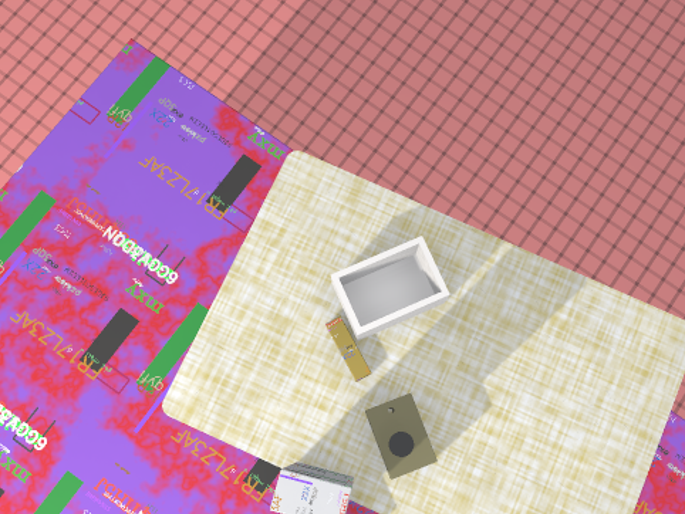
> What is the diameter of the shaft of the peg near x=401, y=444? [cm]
3
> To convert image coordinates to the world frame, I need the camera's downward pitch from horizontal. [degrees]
75
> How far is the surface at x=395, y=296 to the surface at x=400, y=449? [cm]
18
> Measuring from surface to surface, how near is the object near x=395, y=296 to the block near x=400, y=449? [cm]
8
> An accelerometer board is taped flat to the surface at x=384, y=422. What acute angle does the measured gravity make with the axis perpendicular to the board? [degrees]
0
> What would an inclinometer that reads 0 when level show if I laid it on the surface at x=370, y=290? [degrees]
0
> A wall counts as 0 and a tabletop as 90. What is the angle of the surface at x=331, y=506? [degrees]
90
